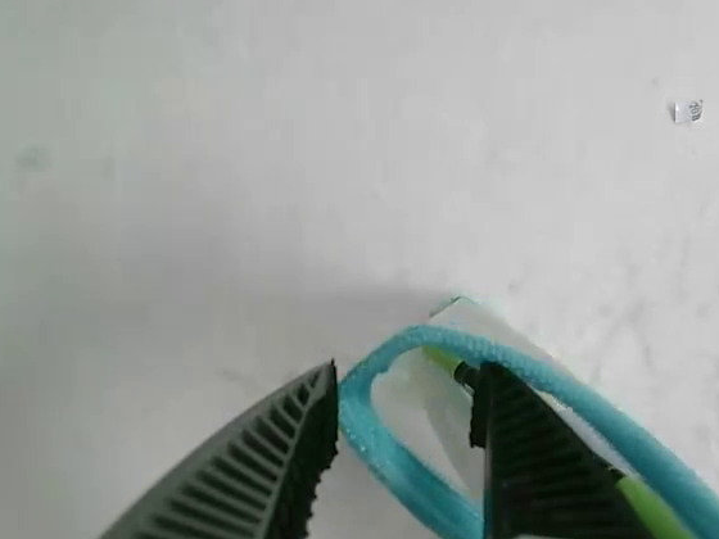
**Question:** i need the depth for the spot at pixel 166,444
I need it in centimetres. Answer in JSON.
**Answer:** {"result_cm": 33.9}

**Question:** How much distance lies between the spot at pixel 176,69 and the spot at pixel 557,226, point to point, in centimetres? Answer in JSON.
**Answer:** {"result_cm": 26.6}

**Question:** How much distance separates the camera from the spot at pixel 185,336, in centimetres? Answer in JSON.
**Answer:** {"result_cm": 35.1}

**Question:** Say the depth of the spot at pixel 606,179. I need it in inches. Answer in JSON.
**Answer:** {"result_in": 13.0}

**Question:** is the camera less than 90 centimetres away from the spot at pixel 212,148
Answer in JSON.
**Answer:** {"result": true}

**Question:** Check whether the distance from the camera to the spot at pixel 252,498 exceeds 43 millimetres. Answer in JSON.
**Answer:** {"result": true}

